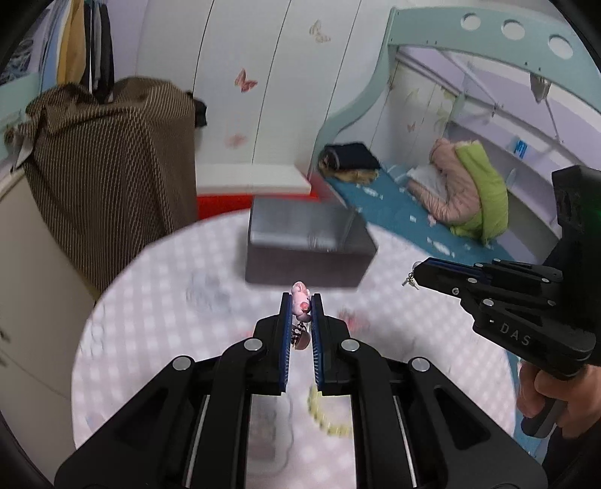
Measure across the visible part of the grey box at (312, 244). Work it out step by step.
True span: about 13.8 cm
Edges: (247, 239), (377, 250)
Span in the image = sqrt((377 - 247)^2 + (250 - 239)^2) = 130 px
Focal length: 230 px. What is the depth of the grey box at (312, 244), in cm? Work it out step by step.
Distance from the camera = focal length * true span / span in the image = 230 * 13.8 / 130 = 24.4 cm
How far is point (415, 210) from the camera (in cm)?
121.7
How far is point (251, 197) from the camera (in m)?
1.093
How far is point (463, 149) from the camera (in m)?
1.038
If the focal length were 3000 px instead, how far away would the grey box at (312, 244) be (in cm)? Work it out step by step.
Distance from the camera = focal length * true span / span in the image = 3000 * 13.8 / 130 = 318.5 cm
